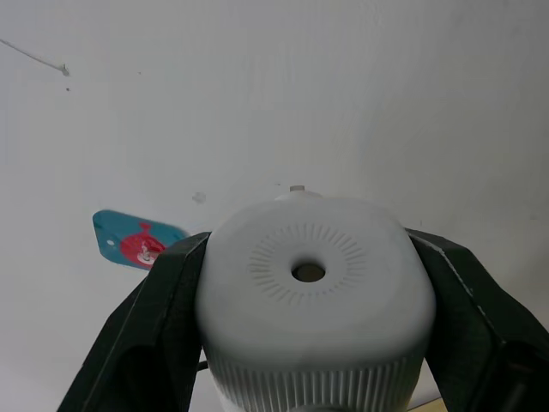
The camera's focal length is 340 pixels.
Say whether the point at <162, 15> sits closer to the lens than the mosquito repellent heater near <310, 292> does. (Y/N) N
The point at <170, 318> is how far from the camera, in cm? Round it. 6 cm
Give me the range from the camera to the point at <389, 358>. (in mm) 64 mm
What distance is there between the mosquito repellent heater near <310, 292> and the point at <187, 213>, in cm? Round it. 19 cm
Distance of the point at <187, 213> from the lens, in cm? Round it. 25 cm
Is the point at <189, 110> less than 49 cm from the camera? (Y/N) Y
